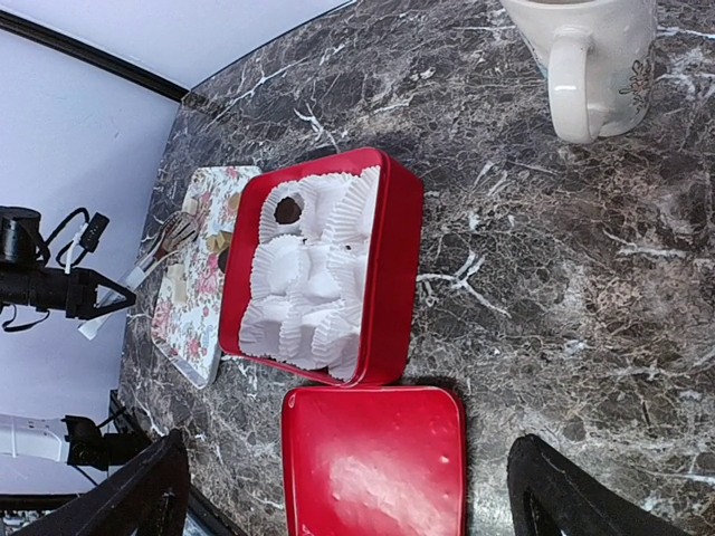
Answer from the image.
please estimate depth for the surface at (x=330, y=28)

Looks like 18.0 inches.

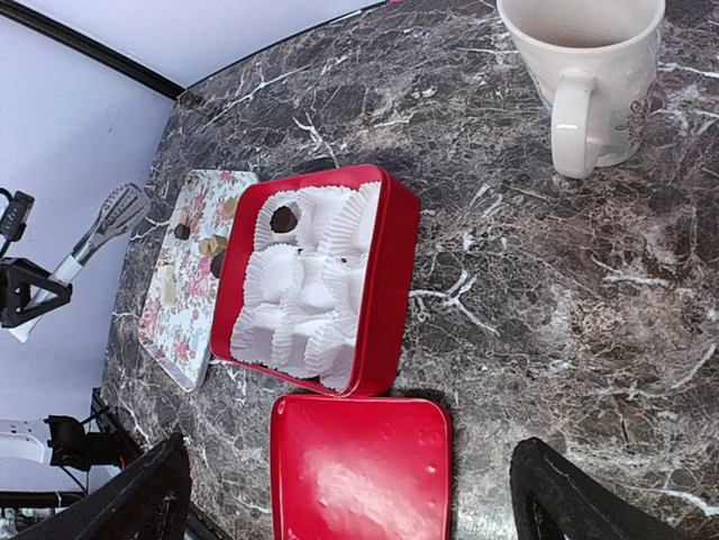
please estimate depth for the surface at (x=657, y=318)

Looks like 7.8 inches.

